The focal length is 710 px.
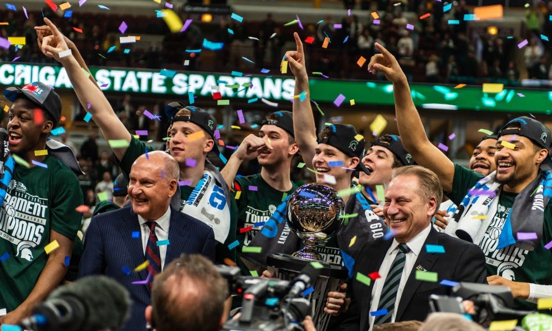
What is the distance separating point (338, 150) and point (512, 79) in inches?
423

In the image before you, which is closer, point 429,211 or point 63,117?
point 429,211

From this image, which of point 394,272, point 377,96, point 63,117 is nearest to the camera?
point 394,272

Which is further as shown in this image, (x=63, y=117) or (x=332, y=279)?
(x=63, y=117)

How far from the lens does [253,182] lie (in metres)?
4.25

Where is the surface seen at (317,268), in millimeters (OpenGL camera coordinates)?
(140, -353, -2428)

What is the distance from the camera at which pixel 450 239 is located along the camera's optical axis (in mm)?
3018

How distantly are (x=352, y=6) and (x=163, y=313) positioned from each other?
14887mm

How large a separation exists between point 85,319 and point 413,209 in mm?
1872

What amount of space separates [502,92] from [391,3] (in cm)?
336

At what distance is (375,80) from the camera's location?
13.8 metres

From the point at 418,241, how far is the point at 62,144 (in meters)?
1.84

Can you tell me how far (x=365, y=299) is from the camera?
298cm

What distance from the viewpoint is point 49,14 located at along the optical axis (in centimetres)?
1435

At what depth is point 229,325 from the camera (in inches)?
76.0

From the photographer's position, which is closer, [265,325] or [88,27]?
[265,325]

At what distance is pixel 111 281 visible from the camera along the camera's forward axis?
147 cm

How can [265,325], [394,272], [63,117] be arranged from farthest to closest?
[63,117]
[394,272]
[265,325]

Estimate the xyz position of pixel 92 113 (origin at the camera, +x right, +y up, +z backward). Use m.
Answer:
(-0.88, 0.25, -3.41)

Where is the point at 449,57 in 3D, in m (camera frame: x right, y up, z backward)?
(3.40, 2.13, -13.99)

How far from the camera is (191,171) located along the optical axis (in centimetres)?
380

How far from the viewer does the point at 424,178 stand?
10.1ft

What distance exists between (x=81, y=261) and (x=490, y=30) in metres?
13.8
